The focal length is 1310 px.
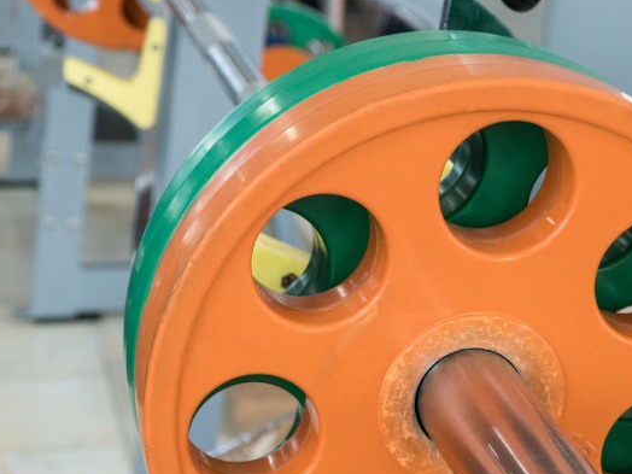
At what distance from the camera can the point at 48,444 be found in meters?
2.90

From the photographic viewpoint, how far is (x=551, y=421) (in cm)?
53

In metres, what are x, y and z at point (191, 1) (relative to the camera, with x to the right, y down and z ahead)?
(-0.14, -0.26, 1.44)

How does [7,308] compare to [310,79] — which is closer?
[310,79]

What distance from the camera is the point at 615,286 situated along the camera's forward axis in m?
0.68

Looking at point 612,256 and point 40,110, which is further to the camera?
point 40,110

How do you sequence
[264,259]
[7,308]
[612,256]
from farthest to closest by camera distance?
[7,308] → [264,259] → [612,256]

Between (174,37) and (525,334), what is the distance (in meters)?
1.32

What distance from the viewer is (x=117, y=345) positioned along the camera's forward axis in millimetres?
3318

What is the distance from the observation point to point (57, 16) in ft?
6.67

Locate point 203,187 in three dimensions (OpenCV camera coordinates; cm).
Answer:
(-5, -2, 57)

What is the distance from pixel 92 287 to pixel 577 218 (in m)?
2.96

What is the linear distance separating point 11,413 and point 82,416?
17 cm

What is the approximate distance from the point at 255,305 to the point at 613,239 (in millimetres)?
164

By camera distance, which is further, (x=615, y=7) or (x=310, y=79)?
(x=615, y=7)

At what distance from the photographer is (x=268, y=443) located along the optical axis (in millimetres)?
1908

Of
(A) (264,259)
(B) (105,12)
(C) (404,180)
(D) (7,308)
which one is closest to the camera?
(C) (404,180)

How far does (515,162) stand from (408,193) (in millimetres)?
142

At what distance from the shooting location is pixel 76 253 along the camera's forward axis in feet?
11.2

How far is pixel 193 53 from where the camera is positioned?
1828mm

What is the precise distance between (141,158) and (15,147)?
8.05ft

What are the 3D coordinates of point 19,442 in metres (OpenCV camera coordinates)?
(-0.67, 0.46, 2.90)

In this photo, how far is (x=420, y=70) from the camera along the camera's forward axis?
550 millimetres
